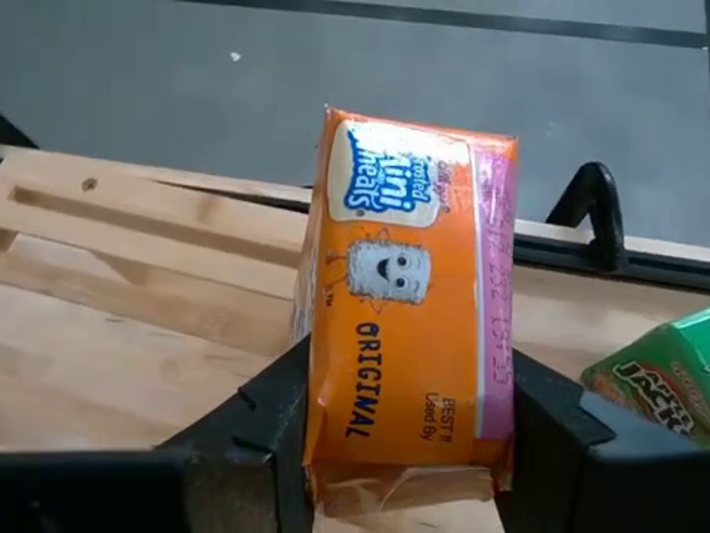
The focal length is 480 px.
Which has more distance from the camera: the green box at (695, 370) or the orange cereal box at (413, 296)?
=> green box
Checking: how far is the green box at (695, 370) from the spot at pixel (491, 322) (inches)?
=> 9
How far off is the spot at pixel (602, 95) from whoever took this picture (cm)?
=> 147
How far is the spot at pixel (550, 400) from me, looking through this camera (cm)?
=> 7
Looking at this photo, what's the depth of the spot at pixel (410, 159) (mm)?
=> 87
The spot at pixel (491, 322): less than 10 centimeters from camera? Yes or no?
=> Yes.
